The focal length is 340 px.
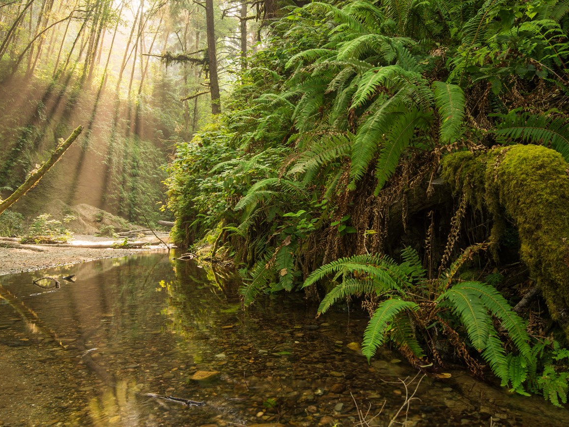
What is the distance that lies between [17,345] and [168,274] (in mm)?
3480

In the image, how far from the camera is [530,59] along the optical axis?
2.81m

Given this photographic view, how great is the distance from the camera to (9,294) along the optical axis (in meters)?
4.62

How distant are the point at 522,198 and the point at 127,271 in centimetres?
676

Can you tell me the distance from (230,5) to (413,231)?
29894mm

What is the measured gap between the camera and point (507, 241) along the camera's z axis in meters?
2.36

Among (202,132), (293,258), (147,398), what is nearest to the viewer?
(147,398)

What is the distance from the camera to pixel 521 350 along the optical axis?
172 cm

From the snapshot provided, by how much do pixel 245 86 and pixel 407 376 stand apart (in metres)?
6.85

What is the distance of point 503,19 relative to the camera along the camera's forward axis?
2.54 meters

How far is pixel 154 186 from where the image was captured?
26.7 meters

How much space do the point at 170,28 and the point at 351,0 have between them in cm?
2802

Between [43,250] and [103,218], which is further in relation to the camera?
[103,218]

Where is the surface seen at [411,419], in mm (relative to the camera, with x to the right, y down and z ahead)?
(636, 1032, 1671)

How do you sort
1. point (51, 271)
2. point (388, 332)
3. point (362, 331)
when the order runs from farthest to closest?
point (51, 271) > point (362, 331) > point (388, 332)

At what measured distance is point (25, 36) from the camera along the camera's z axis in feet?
66.6

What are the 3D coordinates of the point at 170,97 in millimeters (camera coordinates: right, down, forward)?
(-10896, -11134, 32670)

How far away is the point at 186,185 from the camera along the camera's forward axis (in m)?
9.35

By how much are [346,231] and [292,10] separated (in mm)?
7144

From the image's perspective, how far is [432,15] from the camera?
365 centimetres

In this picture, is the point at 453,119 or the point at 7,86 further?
the point at 7,86

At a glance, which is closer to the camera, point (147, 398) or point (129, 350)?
point (147, 398)

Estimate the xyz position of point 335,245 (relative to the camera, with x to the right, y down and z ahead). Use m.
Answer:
(0.47, 0.30, 3.10)
